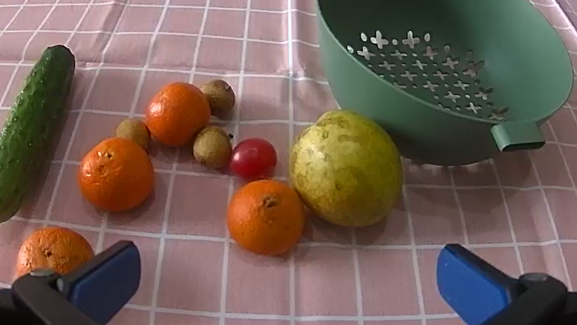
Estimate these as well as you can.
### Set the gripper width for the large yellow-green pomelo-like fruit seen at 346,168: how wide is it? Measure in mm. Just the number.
60

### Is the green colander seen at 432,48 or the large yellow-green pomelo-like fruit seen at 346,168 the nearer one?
large yellow-green pomelo-like fruit

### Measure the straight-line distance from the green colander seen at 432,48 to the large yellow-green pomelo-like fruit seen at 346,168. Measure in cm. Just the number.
21.3

